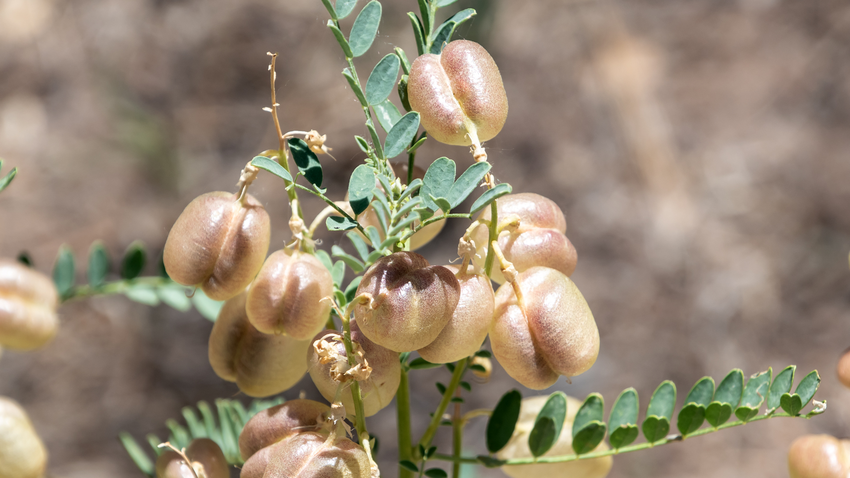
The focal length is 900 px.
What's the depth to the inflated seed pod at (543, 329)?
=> Roughly 15.1 centimeters
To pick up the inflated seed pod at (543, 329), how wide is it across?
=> Roughly 1.8 centimeters
